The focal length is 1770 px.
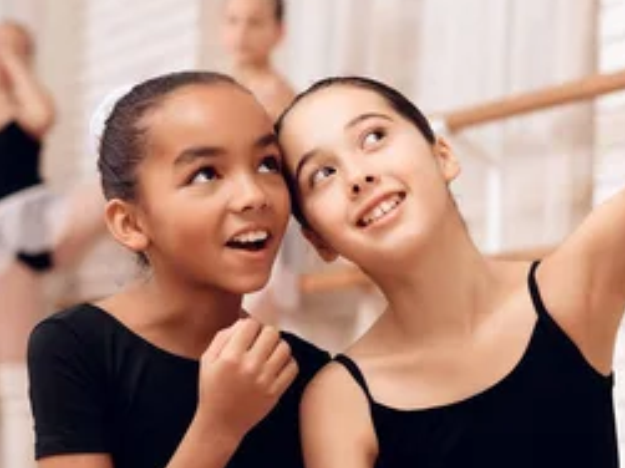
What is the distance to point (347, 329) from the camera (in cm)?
413

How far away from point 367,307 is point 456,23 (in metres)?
0.64

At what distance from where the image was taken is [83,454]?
49.1 inches

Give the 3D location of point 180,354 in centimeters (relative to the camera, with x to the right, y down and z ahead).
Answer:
(-10, 9, 130)

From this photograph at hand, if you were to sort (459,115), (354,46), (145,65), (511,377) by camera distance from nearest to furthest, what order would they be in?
1. (511,377)
2. (459,115)
3. (354,46)
4. (145,65)

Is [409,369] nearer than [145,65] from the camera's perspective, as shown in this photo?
Yes

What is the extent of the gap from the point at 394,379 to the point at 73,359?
231 mm

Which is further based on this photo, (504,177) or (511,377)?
(504,177)

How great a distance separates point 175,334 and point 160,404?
0.20ft

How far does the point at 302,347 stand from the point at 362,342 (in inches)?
2.1

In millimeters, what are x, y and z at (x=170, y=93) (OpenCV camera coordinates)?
(-105, -105, 1311)

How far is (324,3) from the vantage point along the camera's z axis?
4.22 m

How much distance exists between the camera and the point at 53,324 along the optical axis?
4.22ft

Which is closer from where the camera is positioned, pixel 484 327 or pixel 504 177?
pixel 484 327

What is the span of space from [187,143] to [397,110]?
6.3 inches

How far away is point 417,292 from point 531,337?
89 mm

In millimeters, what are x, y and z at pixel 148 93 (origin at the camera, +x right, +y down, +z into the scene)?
(-124, -107, 1334)

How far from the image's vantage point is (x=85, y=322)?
4.23ft

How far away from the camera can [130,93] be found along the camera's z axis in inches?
53.9

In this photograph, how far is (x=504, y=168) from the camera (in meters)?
3.51

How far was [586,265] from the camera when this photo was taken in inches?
50.2

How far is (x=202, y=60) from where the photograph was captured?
4.84 m

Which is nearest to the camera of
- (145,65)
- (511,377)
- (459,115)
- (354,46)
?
(511,377)
